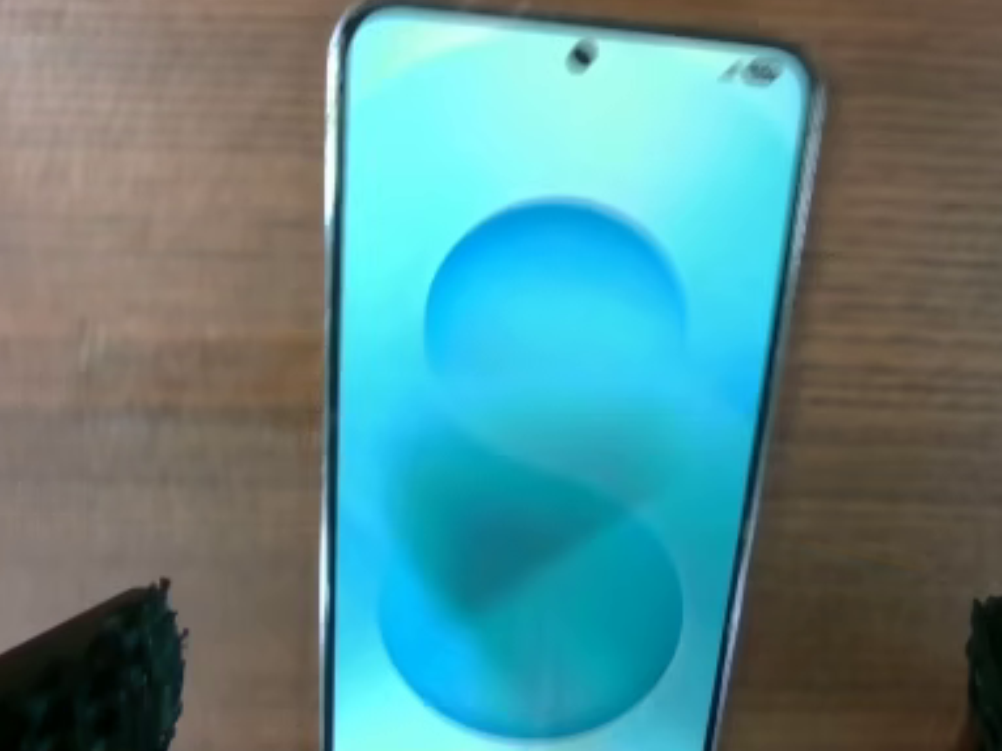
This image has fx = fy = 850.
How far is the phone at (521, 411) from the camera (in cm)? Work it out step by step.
True span ≈ 7.0 cm
Edge pixels: (329, 404), (768, 420)
Span in the image = √((768 - 329)² + (420 - 404)²) = 439 px
Distance = focal length × true span / span in the image = 850 × 7.0 / 439 = 13.6 cm
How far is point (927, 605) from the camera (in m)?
0.158
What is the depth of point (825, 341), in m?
0.144
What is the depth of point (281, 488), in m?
0.144
